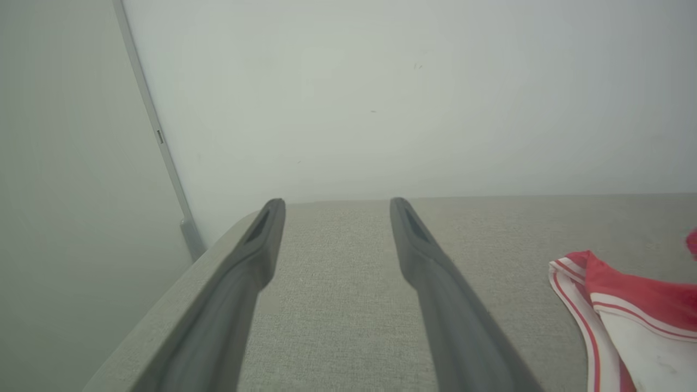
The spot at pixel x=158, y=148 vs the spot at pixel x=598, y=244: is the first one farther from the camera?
Yes
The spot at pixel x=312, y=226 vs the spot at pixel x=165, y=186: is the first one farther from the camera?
No
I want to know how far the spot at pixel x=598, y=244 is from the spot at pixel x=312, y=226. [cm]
41 centimetres
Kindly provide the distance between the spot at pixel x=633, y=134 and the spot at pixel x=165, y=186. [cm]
121 centimetres
